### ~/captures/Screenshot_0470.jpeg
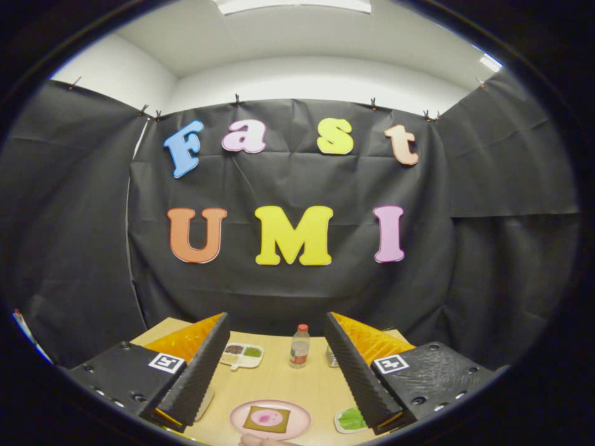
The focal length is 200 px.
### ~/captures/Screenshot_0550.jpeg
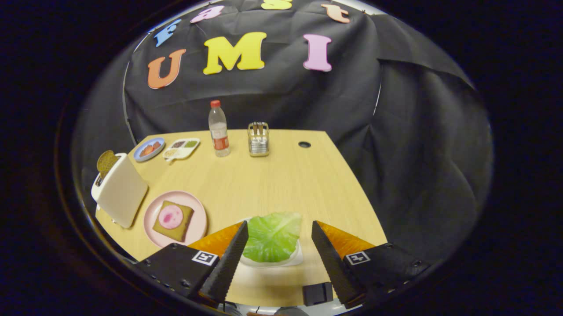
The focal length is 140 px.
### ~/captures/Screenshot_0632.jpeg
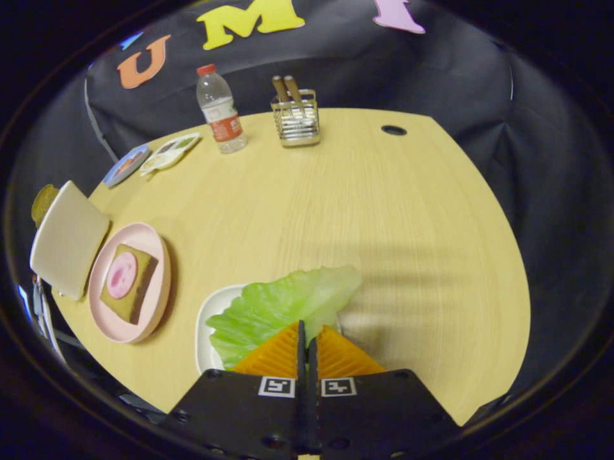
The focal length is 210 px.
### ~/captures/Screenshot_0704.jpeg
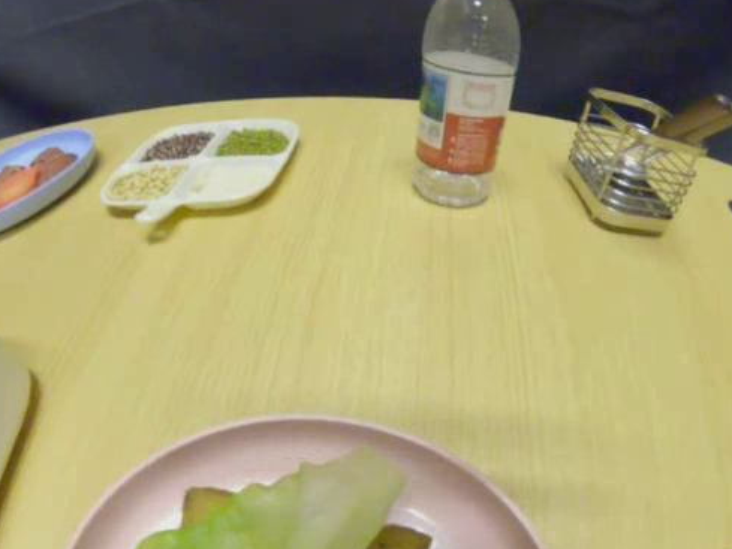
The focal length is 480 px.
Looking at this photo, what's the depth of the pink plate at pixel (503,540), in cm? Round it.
16 cm.
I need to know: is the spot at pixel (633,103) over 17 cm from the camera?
Yes.
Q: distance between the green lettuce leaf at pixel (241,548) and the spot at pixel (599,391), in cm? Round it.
21 cm.
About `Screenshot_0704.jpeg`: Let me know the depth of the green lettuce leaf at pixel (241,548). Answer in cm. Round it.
13 cm.
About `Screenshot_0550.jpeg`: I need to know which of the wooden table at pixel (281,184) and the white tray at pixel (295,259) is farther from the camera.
The wooden table.
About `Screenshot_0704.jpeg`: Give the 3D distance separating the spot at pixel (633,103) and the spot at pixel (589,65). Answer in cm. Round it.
31 cm.
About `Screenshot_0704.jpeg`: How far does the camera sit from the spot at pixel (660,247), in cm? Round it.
35 cm.
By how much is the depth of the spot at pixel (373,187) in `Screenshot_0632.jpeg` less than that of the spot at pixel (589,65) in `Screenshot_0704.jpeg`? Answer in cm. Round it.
32 cm.
